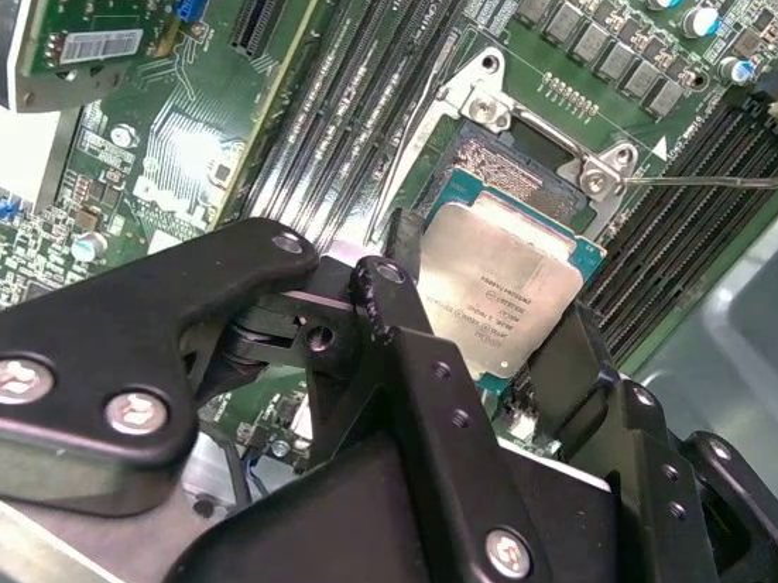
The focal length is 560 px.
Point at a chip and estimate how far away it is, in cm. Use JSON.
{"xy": [616, 64], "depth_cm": 17.5}
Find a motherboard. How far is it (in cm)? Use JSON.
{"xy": [506, 109], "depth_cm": 18.3}
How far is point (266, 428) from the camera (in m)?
0.249
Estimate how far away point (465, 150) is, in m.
0.191
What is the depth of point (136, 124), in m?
0.187
